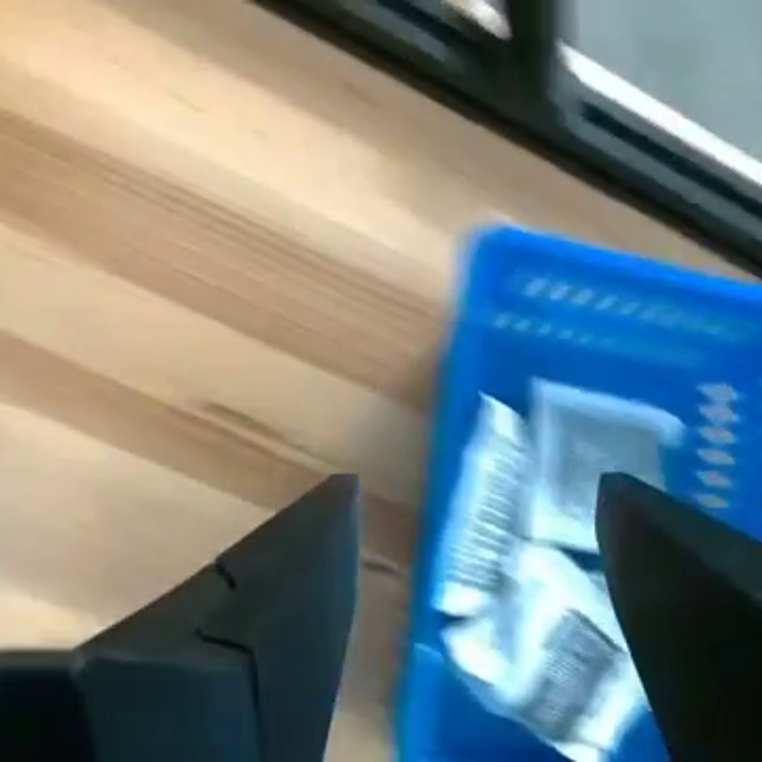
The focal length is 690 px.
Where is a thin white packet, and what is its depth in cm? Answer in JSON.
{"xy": [602, 432], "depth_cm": 21.9}
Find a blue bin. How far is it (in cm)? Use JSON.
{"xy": [614, 324], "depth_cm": 20.0}
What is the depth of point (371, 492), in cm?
20.7
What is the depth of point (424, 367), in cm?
21.6
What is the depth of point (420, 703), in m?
0.168
